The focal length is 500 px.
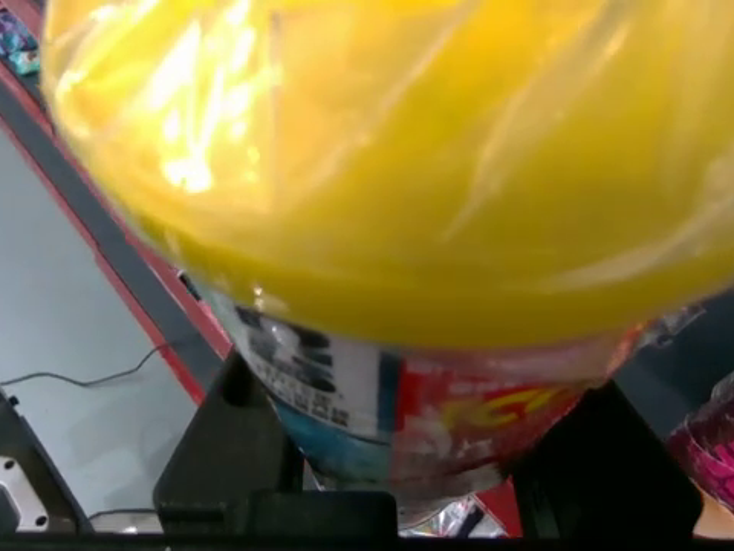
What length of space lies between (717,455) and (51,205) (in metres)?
1.803

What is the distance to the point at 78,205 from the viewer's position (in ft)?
4.690

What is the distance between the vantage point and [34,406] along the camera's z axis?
1.273 metres

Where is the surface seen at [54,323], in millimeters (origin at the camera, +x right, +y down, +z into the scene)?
(-852, 132, 1368)

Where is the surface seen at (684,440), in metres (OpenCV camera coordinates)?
(0.153, 0.079, 0.247)

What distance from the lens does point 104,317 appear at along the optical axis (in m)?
1.381

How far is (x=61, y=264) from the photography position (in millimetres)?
1467

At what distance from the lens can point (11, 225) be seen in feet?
5.043

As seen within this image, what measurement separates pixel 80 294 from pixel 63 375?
24.0 centimetres

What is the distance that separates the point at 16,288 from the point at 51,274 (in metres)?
0.097

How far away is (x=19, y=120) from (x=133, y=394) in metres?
1.034

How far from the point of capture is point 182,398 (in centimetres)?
129.2

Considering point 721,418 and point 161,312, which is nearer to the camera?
point 721,418

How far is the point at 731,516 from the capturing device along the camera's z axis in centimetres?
21.9

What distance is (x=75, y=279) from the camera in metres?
1.443

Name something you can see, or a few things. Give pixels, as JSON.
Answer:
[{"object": "dark green chip can", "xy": [450, 182]}]
